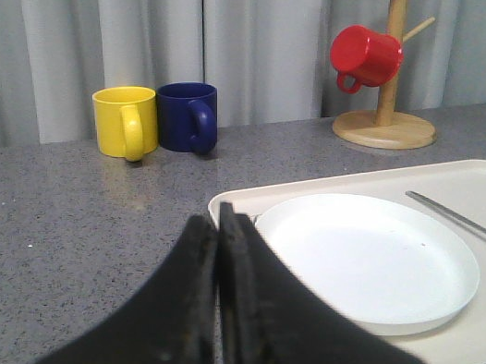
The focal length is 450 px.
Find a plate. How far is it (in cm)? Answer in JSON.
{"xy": [380, 260], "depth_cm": 40.4}
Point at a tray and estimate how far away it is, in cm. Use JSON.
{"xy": [470, 345], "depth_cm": 31.6}
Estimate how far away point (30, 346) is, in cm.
32.4
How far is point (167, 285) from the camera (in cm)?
8.3
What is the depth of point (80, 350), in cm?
6.1
